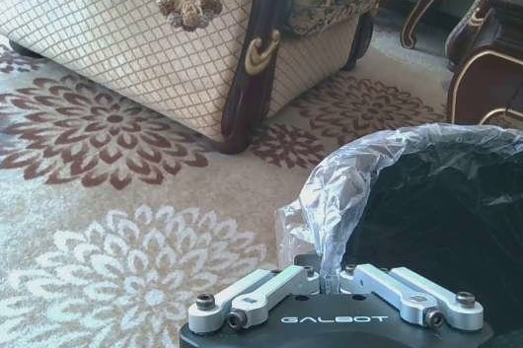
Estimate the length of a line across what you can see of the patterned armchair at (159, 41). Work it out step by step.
Real span ≈ 118.9 cm
Edge pixels: (14, 41), (368, 41)
Apparent span = 368 - 14 = 354 px
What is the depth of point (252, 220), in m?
0.826
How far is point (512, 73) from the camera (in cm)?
72.8
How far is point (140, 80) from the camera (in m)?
0.927
